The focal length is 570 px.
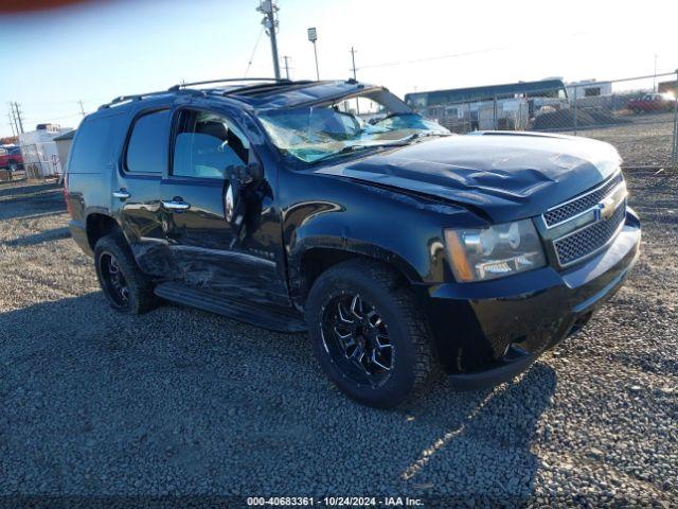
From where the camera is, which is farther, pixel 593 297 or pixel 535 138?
pixel 535 138

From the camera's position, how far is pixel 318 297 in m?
3.37

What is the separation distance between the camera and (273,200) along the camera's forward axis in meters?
3.59

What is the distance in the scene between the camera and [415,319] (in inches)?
117

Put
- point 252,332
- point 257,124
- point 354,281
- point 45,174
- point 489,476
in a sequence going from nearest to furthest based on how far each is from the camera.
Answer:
point 489,476, point 354,281, point 257,124, point 252,332, point 45,174

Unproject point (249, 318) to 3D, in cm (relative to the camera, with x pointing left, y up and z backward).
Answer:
(62, -45, -397)

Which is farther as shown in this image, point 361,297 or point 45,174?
point 45,174

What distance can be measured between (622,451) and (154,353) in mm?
3352

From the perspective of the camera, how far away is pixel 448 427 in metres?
3.10

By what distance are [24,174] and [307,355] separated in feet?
116

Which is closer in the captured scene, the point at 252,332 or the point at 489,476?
the point at 489,476

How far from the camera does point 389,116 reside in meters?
4.88

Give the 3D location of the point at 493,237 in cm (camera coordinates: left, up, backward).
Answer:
(-75, 9, -279)

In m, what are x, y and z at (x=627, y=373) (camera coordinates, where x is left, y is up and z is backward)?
(-1.72, -0.71, -3.41)

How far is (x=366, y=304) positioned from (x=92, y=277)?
17.4ft

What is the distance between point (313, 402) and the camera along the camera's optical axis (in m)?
3.51

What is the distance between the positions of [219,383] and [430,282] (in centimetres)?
180

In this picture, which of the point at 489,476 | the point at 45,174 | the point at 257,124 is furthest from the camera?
the point at 45,174

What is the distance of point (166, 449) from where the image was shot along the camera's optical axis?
3152mm

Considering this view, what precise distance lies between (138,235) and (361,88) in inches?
90.6

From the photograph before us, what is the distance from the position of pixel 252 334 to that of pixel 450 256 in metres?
2.39

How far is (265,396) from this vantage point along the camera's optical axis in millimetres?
3658

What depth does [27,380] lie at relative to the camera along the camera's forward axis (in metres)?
4.29
